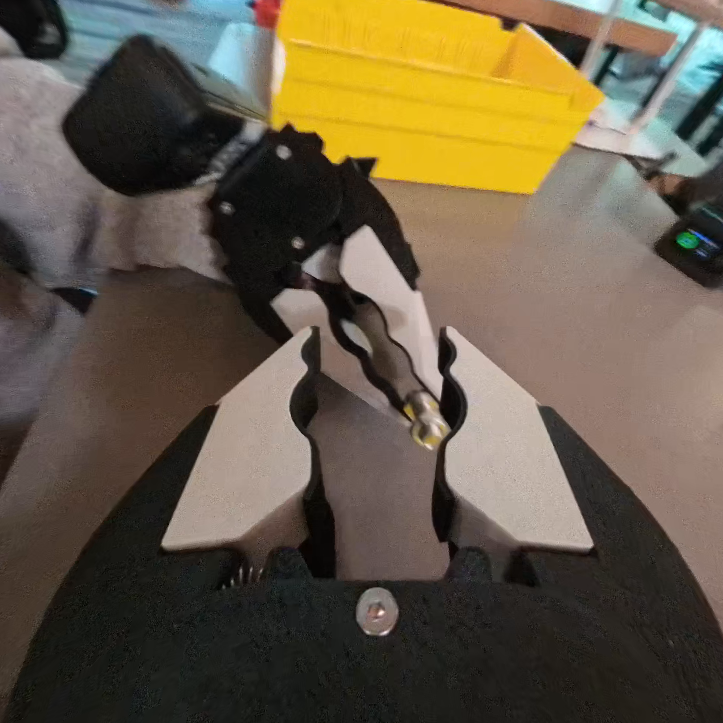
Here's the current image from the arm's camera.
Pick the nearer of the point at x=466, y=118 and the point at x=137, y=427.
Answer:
Between the point at x=466, y=118 and the point at x=137, y=427, the one that comes first in depth is the point at x=137, y=427.
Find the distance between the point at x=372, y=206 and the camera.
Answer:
In camera coordinates, the point at x=372, y=206 has a depth of 17.3 cm.
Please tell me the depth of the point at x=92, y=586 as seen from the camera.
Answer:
The estimated depth of the point at x=92, y=586 from the camera is 5.9 cm.
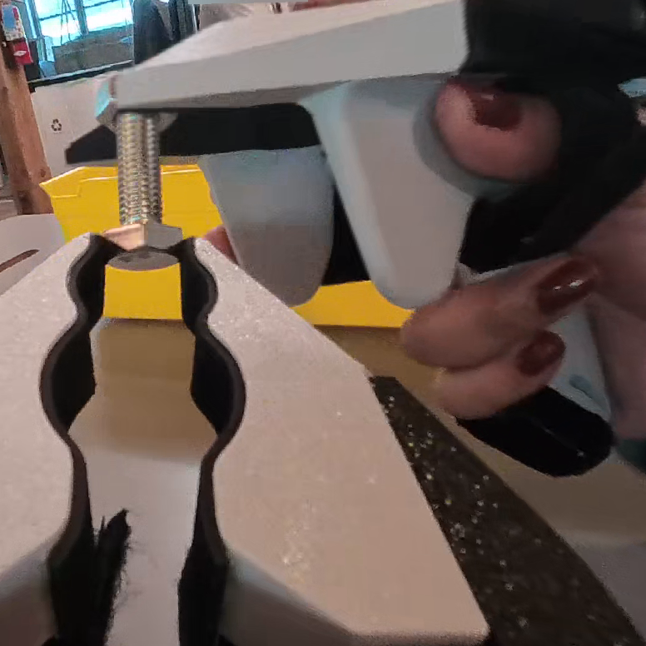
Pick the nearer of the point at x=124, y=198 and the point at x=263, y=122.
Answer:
Between the point at x=124, y=198 and the point at x=263, y=122, the one that comes first in depth is the point at x=124, y=198.
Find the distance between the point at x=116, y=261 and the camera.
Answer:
In camera coordinates, the point at x=116, y=261 has a depth of 13.6 cm.
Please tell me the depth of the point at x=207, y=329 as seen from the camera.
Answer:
The estimated depth of the point at x=207, y=329 from the camera is 10.3 cm.
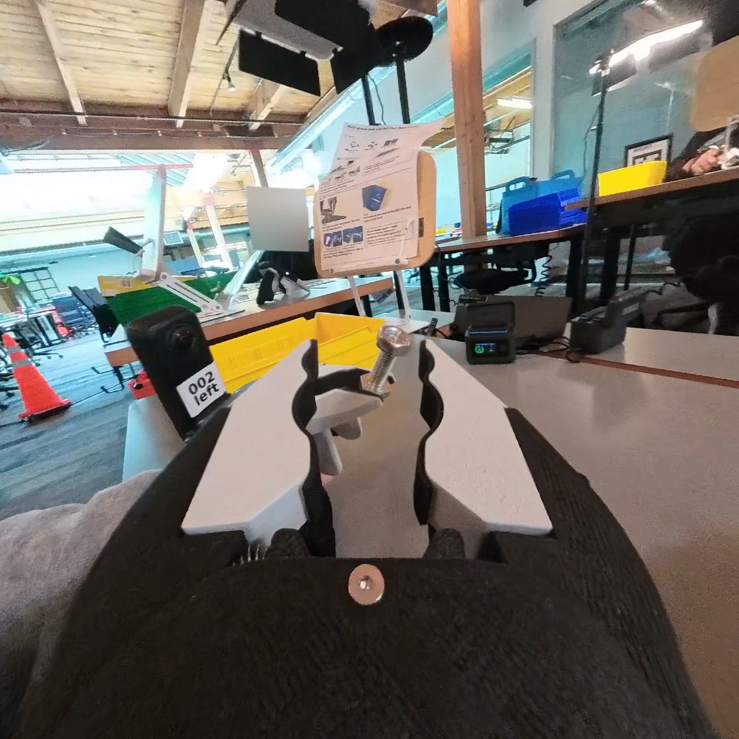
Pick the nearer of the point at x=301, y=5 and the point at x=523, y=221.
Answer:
Between the point at x=301, y=5 and the point at x=523, y=221, the one that comes first in depth is the point at x=301, y=5.
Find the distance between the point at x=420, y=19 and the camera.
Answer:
In camera coordinates, the point at x=420, y=19 has a depth of 164.7 cm.
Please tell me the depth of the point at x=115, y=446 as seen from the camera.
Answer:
The estimated depth of the point at x=115, y=446 from the camera is 194.7 cm.
